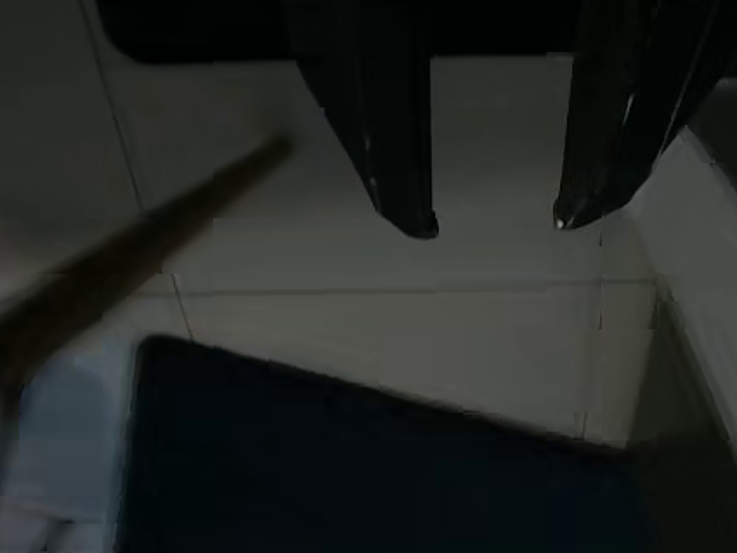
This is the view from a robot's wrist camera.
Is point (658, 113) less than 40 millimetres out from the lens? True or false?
false

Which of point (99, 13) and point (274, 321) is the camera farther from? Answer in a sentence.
From the camera's viewpoint, the farther of point (99, 13) and point (274, 321) is point (274, 321).

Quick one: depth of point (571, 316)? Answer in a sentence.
The depth of point (571, 316) is 860 millimetres.

